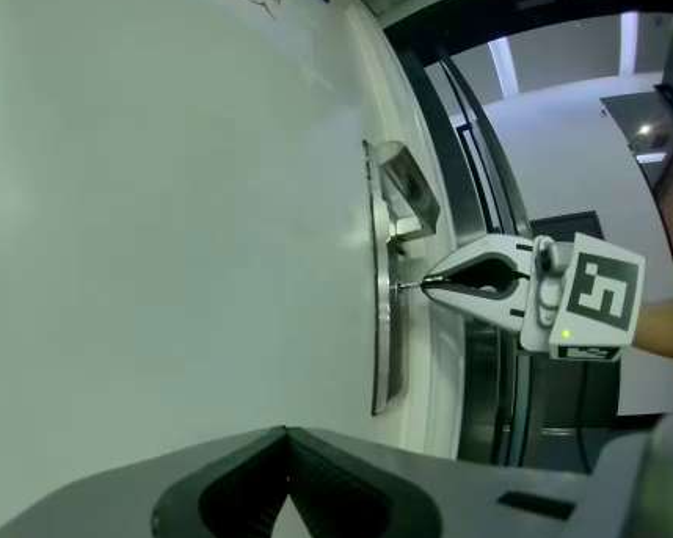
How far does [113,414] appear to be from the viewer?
0.058 m

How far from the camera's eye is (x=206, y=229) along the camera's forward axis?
0.377ft

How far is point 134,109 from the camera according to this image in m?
0.090

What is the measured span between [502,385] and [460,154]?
0.639 meters

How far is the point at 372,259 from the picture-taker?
0.263 metres

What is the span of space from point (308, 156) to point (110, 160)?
0.518 ft

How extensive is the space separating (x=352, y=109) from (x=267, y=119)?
8.14 inches

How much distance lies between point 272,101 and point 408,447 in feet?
1.344

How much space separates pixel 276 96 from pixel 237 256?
0.539ft

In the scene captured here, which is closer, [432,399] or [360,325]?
[360,325]

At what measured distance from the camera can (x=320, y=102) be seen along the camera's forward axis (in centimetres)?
25.5

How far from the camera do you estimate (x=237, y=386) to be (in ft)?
0.358

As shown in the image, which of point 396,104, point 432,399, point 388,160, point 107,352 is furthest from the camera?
point 396,104

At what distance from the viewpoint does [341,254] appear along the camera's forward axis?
214mm

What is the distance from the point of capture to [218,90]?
140mm

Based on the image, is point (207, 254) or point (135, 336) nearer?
point (135, 336)

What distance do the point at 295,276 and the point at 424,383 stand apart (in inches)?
9.21

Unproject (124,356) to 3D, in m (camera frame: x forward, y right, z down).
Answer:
(0.069, -0.087, 0.034)

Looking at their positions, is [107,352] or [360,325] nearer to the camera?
[107,352]

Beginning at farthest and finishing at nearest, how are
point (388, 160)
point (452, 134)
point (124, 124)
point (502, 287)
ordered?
point (452, 134), point (502, 287), point (388, 160), point (124, 124)

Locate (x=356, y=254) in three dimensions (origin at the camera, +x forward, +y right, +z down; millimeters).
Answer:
(237, 20, -14)

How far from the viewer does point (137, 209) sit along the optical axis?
87mm

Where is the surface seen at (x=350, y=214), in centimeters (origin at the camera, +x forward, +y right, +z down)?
(24.4, 1.5, -5.6)
